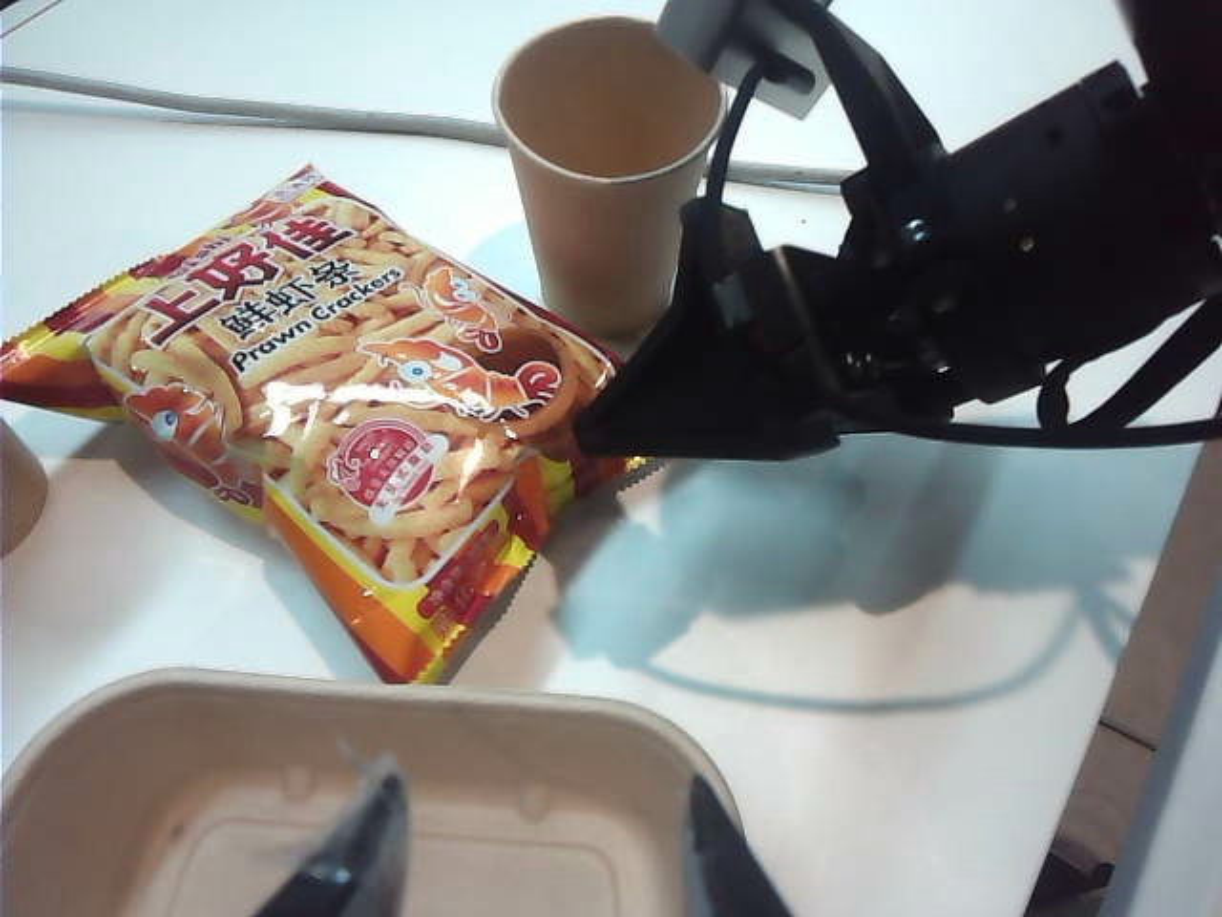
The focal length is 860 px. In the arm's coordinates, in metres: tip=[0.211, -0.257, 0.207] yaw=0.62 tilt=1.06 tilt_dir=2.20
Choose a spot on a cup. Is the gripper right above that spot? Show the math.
Cup: at (608, 163)
Spot straight below the gripper: below the image
Offset right in the image ≈ -0.003 m
Offset up in the image ≈ 0.243 m
Image right, in the arm's axes = (cos(yaw), sin(yaw)) = (cos(0.62), sin(0.62)) = (0.814, 0.581)
Image up, in the arm's axes = (-sin(yaw), cos(yaw)) = (-0.581, 0.814)
Move = offset right * image right + offset up * image up = -0.003 * (0.814, 0.581) + 0.243 * (-0.581, 0.814) = (-0.144, 0.196) m
New position = tip + move = (0.211, -0.257) + (-0.144, 0.196) = (0.067, -0.061) m
Length of the move = sqrt((-0.144)^2 + 0.196^2) = 0.243 m
Lined up (within 0.02 m)? 0.243 >= 0.02, so no
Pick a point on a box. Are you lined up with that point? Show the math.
Box: at (228, 803)
Spot straight below the gripper: below the image
Offset right in the image ≈ -0.112 m
Offset up in the image ≈ 0.031 m
Image right, in the arm's axes = (cos(yaw), sin(yaw)) = (cos(0.62), sin(0.62)) = (0.814, 0.581)
Image up, in the arm's axes = (-sin(yaw), cos(yaw)) = (-0.581, 0.814)
Move = offset right * image right + offset up * image up = -0.112 * (0.814, 0.581) + 0.031 * (-0.581, 0.814) = (-0.109, -0.040) m
New position = tip + move = (0.211, -0.257) + (-0.109, -0.040) = (0.102, -0.297) m
Length of the move = sqrt((-0.109)^2 + (-0.040)^2) = 0.116 m
Lined up (within 0.02 m)? 0.116 >= 0.02, so no
